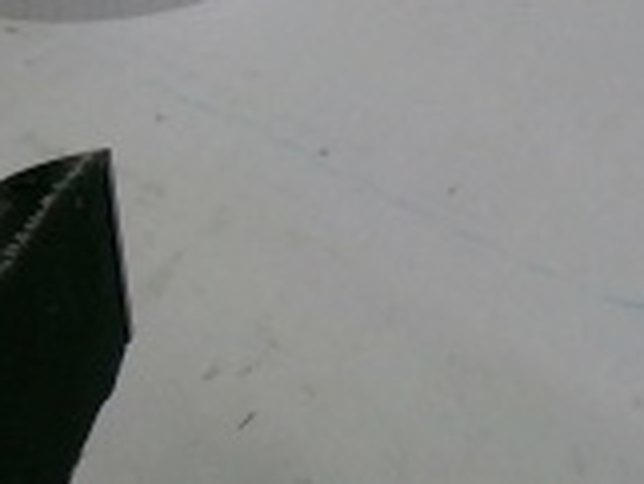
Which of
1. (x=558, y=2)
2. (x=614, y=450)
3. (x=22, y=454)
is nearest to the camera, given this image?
(x=22, y=454)

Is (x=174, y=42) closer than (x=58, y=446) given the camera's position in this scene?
No

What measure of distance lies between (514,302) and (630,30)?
0.130 metres

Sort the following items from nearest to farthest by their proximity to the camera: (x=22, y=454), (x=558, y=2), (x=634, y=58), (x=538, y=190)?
(x=22, y=454)
(x=538, y=190)
(x=634, y=58)
(x=558, y=2)

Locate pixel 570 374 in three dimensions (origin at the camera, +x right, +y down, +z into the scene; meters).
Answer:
(0.056, 0.030, 0.192)

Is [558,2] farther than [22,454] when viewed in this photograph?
Yes

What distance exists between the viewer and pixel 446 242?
8.66 inches

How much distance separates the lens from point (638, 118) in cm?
25.5

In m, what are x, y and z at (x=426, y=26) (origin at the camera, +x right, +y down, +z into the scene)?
(0.035, -0.071, 0.287)

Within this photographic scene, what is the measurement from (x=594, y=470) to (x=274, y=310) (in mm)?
79

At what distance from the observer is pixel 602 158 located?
243 millimetres

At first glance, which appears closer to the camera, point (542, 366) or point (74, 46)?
point (542, 366)

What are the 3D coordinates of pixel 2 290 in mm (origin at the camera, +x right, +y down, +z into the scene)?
(-29, 4, 80)

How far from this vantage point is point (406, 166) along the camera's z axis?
0.786 feet

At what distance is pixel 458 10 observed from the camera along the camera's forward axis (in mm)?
295

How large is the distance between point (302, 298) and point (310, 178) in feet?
0.138

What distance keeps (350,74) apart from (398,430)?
0.125 m

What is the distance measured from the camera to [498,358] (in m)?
0.195

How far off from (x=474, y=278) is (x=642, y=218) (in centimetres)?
5.2

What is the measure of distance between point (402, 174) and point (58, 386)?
0.519 ft

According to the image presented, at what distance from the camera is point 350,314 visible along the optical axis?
20.4cm

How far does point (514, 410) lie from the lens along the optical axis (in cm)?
18.6

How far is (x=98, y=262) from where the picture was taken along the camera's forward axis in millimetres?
106
